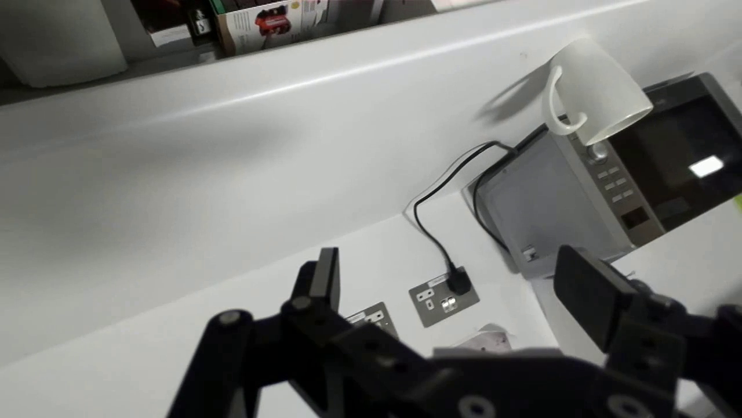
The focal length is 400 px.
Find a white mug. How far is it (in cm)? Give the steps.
Pixel: (600, 96)
Opposite edges: (549, 127), (622, 67)
Size in the image = sqrt((622 - 549)**2 + (127 - 67)**2) = 94 px
Real size ~ 9.6 cm
Distance from the camera = focal length * real size / size in the image = 400 * 9.6 / 94 = 40.9 cm
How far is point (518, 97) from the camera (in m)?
0.521
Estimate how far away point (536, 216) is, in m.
0.790
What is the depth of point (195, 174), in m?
0.344
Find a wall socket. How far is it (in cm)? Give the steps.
Pixel: (443, 295)
Opposite edges: (434, 278), (452, 314)
Size in the image = sqrt((452 - 434)**2 + (314 - 278)**2) = 40 px
Real size ~ 8.6 cm
Distance from the camera = focal length * real size / size in the image = 400 * 8.6 / 40 = 86.0 cm
